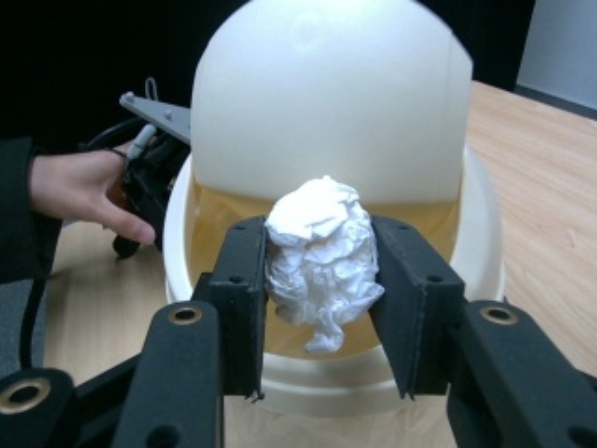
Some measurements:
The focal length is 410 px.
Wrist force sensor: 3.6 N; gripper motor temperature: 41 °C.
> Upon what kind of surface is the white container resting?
A light wood-grain surface
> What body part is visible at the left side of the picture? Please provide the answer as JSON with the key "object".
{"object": "human hand"}
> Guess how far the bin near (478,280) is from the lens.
Roughly 0.123 meters
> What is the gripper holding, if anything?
A crumpled piece of white paper or tissue
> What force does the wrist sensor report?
The wrist force sensor reports 3.6 N.
